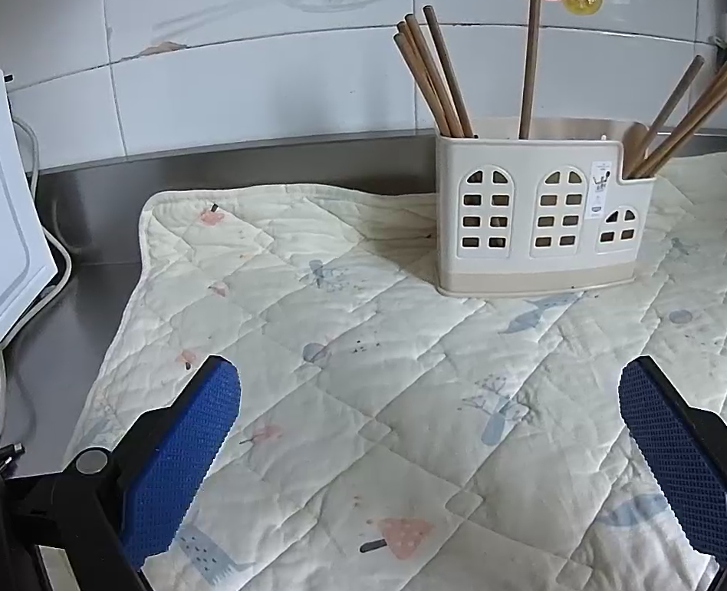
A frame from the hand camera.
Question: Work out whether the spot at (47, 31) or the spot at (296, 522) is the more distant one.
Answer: The spot at (47, 31).

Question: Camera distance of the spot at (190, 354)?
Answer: About 369 millimeters.

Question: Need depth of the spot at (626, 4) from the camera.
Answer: About 367 millimeters.

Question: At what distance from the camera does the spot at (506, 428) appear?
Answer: About 285 millimeters.

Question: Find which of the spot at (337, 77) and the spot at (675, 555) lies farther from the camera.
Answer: The spot at (337, 77).

